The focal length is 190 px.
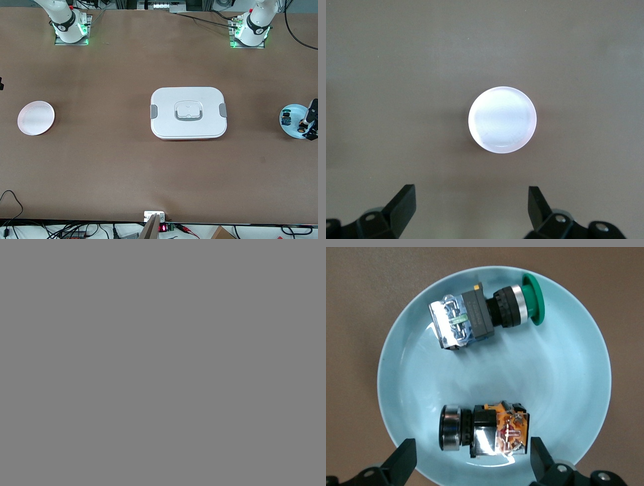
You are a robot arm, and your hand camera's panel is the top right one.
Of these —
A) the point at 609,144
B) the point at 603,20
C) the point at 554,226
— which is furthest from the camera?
the point at 609,144

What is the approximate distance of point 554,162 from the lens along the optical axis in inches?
22.40

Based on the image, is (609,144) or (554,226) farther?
(609,144)

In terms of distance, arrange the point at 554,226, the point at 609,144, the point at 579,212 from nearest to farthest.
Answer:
the point at 554,226 < the point at 609,144 < the point at 579,212

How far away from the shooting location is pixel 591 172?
577 mm

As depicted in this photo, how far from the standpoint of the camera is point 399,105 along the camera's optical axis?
529 millimetres

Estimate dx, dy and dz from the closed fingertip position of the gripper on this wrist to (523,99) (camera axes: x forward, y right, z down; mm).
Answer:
(358, 110, -115)

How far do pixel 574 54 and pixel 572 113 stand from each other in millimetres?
159

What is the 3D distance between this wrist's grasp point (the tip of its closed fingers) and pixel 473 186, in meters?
0.44

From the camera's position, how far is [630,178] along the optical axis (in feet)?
1.91

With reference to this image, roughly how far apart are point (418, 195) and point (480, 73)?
16.11 inches

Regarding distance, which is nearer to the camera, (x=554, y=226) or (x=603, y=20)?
(x=554, y=226)

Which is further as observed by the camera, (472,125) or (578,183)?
(578,183)

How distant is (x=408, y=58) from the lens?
1.657 ft

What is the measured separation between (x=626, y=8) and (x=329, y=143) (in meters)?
0.89

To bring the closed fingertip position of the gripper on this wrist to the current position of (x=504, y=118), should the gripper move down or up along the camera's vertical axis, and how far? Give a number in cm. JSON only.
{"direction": "up", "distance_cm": 6.5}

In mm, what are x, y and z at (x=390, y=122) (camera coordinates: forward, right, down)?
(538, -270, 7)

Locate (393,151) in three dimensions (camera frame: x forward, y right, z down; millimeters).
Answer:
(555, -268, 89)

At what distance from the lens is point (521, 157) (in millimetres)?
564

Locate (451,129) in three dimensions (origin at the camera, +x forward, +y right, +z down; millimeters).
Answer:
(545, -100, 27)

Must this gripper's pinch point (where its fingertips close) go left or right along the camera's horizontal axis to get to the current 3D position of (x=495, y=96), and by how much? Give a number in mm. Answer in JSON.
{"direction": "right", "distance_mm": 37}

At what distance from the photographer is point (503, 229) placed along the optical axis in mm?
612

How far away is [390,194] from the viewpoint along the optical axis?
58.3cm

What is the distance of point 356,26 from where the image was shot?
1.601 feet

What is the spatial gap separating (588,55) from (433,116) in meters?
0.45

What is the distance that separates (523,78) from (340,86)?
49.6 centimetres

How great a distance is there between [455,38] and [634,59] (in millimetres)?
483
